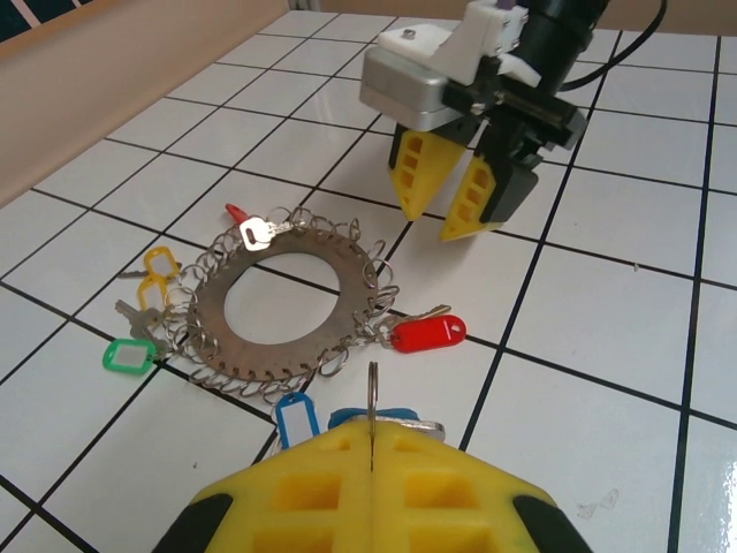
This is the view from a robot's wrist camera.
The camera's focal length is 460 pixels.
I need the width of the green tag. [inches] Around 0.9 inches, I'd say.
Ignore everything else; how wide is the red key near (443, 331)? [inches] Best guess: 0.8 inches.
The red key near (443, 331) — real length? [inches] It comes to about 1.9 inches.
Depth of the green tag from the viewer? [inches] 12.2 inches.
